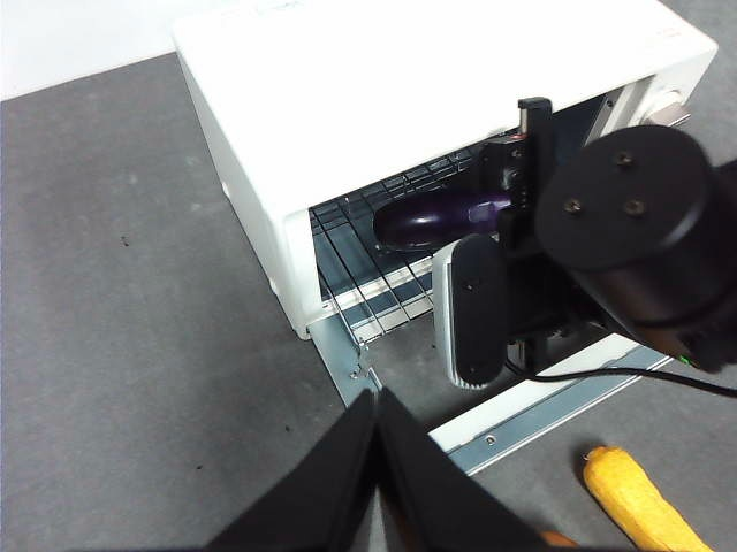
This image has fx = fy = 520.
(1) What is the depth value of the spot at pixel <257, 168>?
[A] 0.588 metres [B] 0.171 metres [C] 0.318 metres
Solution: C
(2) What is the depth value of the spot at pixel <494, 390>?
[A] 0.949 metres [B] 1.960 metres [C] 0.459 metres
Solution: C
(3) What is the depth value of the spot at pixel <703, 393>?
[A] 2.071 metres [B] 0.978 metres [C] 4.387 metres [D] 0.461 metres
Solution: D
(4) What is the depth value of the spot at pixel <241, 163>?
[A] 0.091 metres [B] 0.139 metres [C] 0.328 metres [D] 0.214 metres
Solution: C
